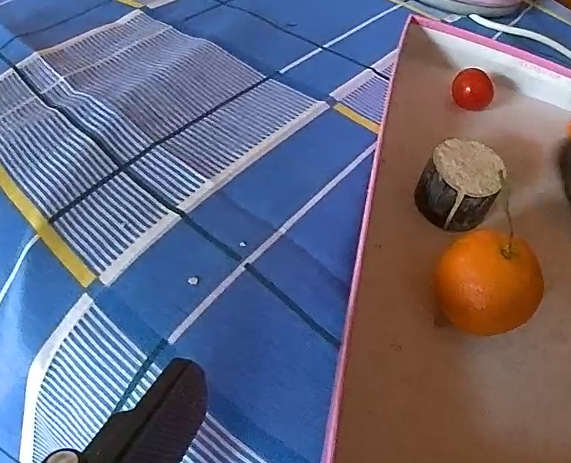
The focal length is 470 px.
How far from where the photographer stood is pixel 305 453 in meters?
0.144

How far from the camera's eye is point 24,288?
0.174 m

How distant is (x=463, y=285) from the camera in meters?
0.154

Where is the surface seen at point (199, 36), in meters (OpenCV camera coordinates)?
(-0.061, -0.126, 0.289)

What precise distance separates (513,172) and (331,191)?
0.102 metres

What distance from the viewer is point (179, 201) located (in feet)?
0.655

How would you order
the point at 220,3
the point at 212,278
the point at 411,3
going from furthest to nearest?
1. the point at 411,3
2. the point at 220,3
3. the point at 212,278

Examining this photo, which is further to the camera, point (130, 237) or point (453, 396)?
point (130, 237)

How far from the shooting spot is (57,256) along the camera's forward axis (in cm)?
18.0

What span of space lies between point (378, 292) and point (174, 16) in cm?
24.8

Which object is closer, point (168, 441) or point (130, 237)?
point (168, 441)

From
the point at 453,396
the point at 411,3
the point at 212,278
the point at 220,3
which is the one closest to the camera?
the point at 453,396

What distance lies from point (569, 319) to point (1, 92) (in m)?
0.328

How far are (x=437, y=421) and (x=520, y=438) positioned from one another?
0.033 meters

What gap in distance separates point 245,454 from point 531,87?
28.1 cm

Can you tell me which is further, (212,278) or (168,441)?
(212,278)

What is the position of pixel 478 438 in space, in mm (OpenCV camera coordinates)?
(64, 74, 144)

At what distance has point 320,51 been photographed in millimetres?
288

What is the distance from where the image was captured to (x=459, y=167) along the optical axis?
0.620 ft

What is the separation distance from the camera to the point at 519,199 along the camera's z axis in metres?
0.217

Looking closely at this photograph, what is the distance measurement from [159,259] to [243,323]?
43 millimetres

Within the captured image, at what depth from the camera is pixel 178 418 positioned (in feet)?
0.319

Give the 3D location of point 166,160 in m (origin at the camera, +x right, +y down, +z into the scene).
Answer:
(-0.056, -0.032, 0.215)
